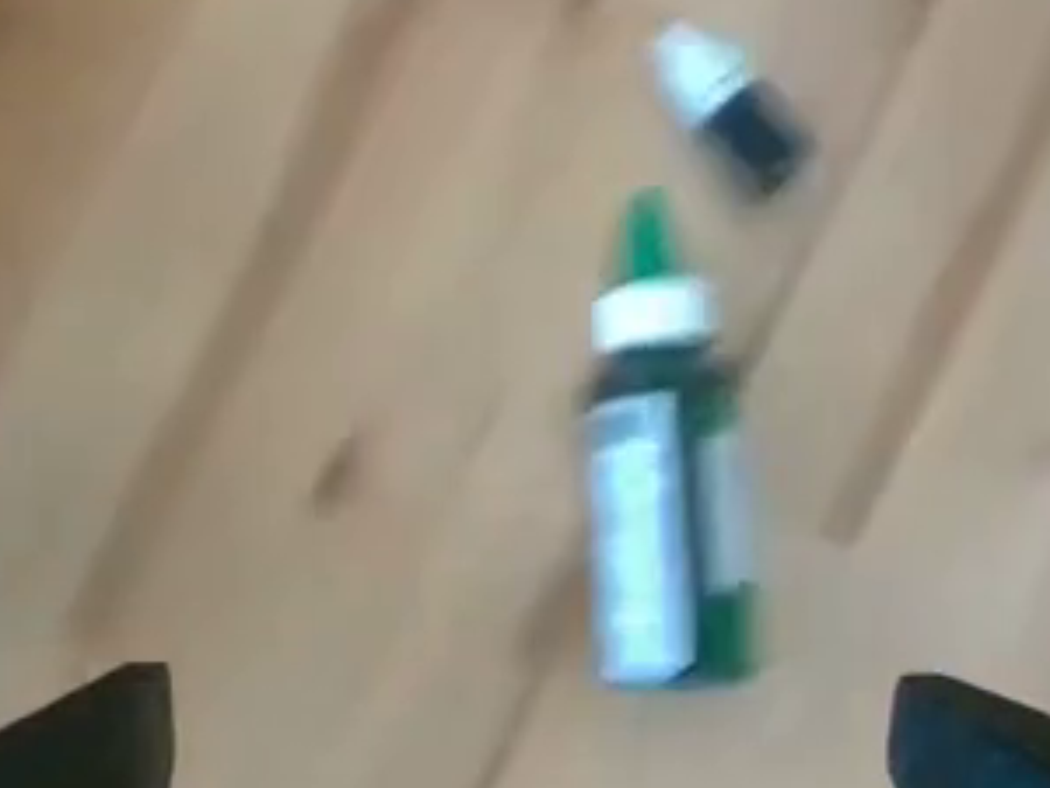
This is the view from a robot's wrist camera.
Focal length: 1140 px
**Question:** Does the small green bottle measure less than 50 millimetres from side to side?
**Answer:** yes

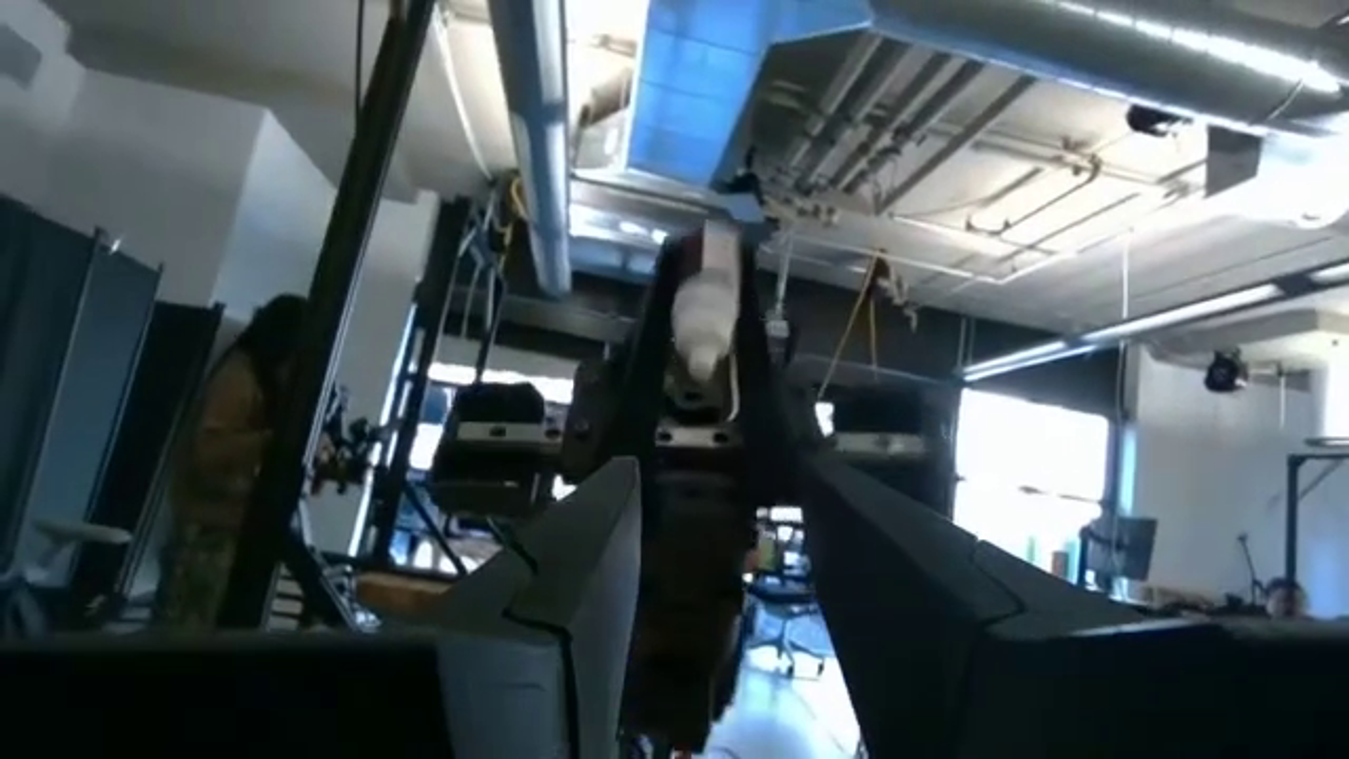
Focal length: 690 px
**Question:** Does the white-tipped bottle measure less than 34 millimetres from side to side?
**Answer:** yes

